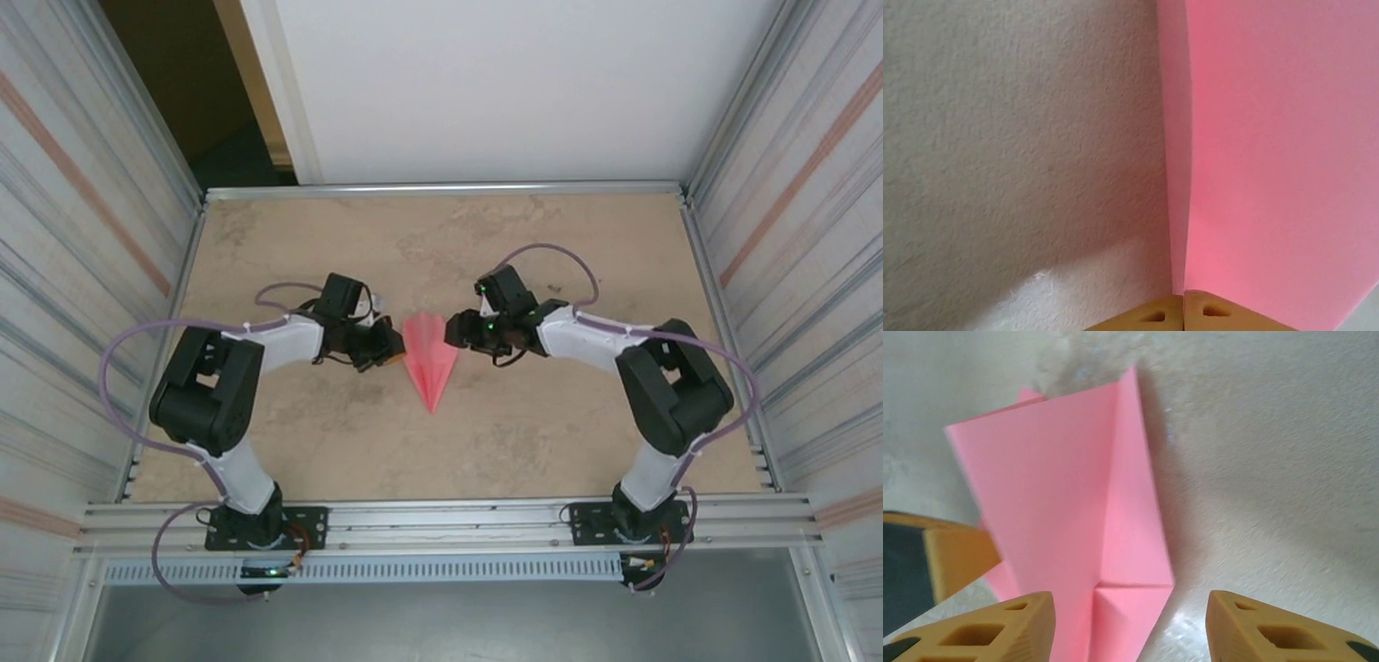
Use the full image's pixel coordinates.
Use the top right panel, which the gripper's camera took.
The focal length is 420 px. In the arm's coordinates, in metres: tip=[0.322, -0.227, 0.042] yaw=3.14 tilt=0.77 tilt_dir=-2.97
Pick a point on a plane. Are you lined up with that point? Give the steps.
Plane: pixel (1322, 140)
Going straight down, the gripper lands at: (1114, 263)
Offset right in the picture ~ 0.064 m
Offset up in the picture ~ 0.027 m
Picture right, in the arm's axes = (cos(yaw), sin(yaw)) = (cos(3.14), sin(3.14)) = (-1.000, 0.002)
Picture up, in the arm's axes = (-sin(yaw), cos(yaw)) = (-0.002, -1.000)
Move = offset right * picture right + offset up * picture up = 0.064 * (-1.000, 0.002) + 0.027 * (-0.002, -1.000) = (-0.064, -0.027) m
New position = tip + move = (0.322, -0.227) + (-0.064, -0.027) = (0.258, -0.254) m
Length of the move = sqrt((-0.064)**2 + (-0.027)**2) = 0.069 m
Lined up (within 0.02 m)? 0.069 >= 0.02, so no
